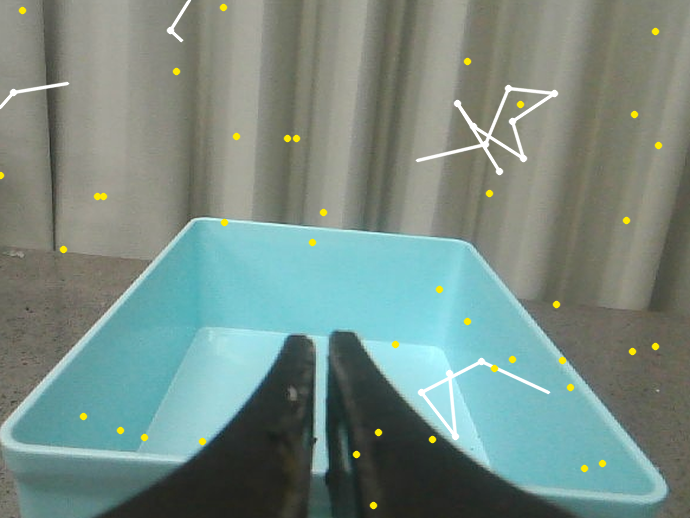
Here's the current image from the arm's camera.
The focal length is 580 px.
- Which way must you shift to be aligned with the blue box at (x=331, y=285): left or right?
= right
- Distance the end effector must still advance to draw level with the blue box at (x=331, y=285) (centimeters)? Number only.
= 36.1
